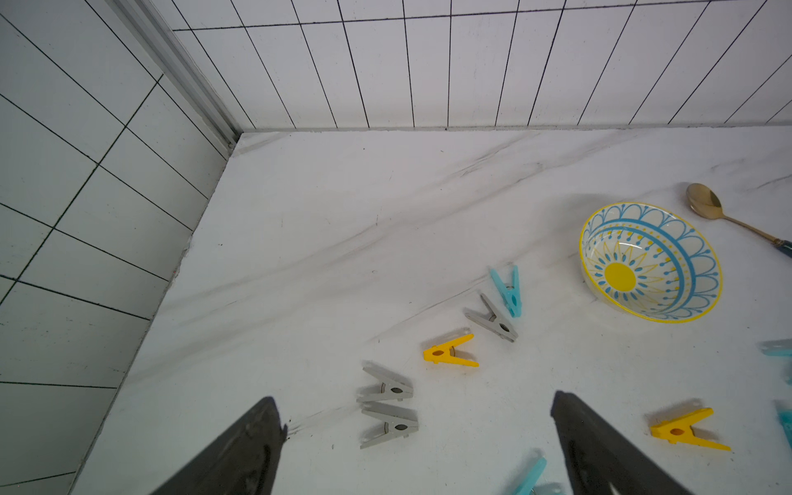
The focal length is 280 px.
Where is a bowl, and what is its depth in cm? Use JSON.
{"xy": [650, 262], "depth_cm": 30.4}
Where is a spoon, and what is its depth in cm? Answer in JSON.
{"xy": [705, 203], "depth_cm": 33.5}
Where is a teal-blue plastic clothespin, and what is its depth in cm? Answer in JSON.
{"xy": [510, 294], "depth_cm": 30.5}
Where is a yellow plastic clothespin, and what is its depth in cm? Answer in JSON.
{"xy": [675, 430], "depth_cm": 24.5}
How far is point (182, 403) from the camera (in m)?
0.292
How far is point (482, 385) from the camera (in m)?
0.276
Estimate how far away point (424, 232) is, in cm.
35.9
